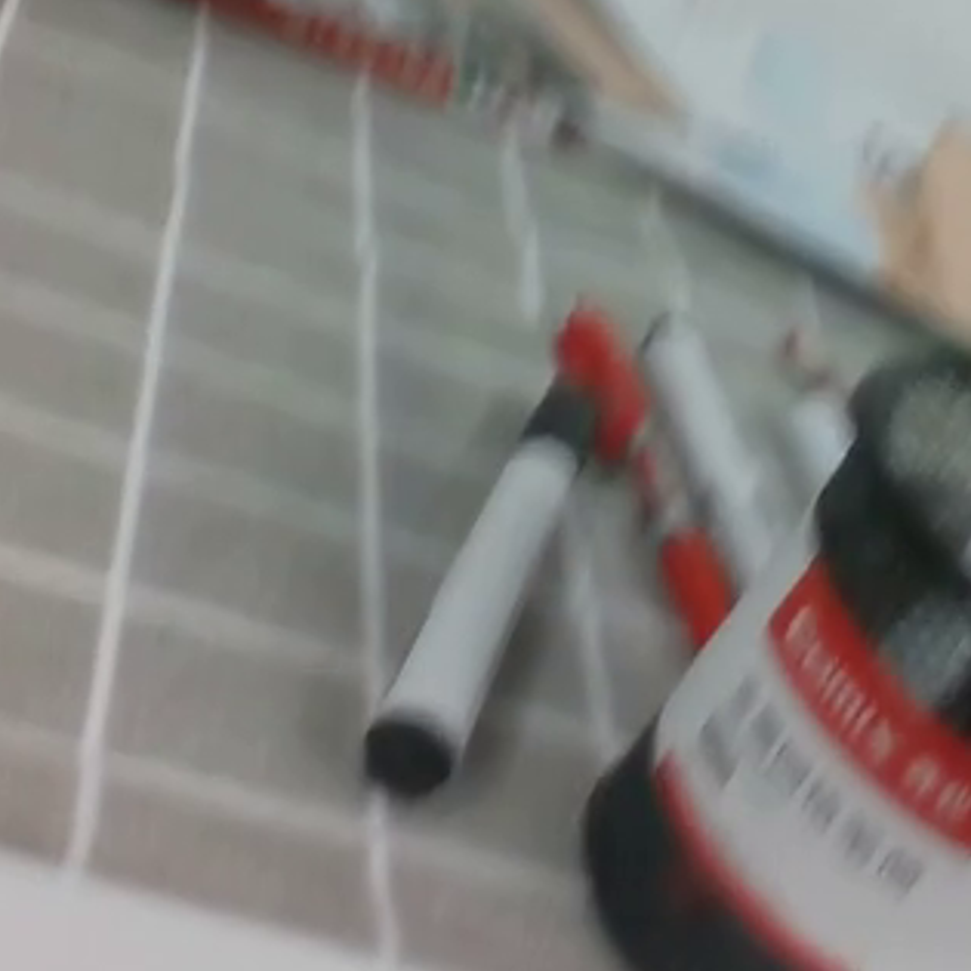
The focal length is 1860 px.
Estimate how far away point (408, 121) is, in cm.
53.8
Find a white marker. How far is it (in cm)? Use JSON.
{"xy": [426, 716], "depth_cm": 30.9}
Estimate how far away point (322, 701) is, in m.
0.32
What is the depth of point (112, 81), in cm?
47.0
